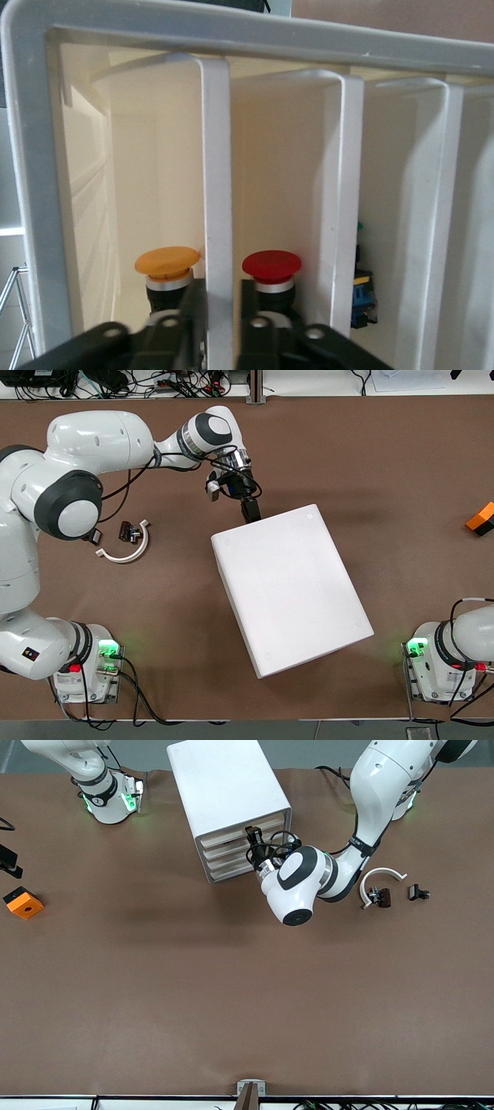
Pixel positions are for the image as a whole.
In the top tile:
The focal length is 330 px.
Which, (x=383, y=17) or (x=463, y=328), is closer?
(x=463, y=328)

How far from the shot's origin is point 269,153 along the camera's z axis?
0.233 m

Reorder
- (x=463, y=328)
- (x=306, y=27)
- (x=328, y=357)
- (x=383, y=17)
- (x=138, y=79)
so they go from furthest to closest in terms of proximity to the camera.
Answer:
(x=383, y=17), (x=463, y=328), (x=138, y=79), (x=306, y=27), (x=328, y=357)

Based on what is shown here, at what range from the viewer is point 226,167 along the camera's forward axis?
132 mm

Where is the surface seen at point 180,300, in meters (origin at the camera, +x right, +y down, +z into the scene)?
(-0.038, 0.067, 0.187)

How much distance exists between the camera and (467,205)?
0.778 ft

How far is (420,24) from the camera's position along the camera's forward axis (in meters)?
0.304

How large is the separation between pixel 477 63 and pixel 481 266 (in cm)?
14.1

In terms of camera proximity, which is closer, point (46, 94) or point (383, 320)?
point (46, 94)

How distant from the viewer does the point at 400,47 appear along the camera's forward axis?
151 millimetres

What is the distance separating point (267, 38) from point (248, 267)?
14.1 cm

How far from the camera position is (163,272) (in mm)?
183

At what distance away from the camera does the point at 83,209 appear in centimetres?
18.9

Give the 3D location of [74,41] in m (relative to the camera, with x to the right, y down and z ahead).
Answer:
(-0.060, -0.050, 0.112)

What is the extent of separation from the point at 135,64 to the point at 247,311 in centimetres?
11.4

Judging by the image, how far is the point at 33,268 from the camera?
11.2cm

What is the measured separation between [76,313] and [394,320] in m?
0.198
